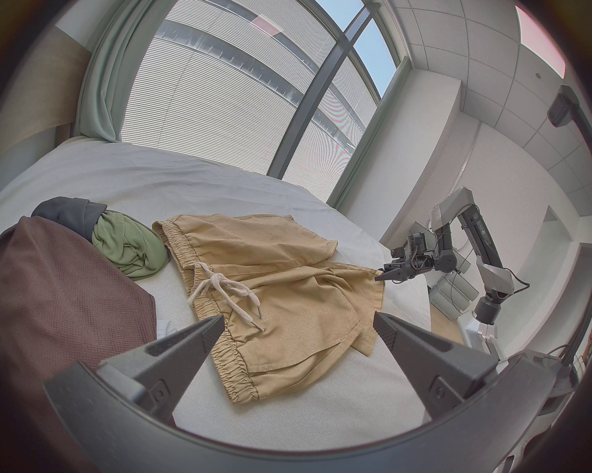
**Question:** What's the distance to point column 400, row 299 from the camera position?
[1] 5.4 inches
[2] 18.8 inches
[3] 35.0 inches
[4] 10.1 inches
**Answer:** [2]

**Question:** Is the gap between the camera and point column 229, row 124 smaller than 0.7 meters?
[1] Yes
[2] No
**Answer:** [2]

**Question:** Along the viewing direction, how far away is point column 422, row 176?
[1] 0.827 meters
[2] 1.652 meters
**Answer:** [2]

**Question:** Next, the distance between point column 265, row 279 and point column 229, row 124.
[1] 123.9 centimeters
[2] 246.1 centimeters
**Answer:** [1]

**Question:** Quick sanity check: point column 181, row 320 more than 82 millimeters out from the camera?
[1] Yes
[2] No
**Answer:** [1]

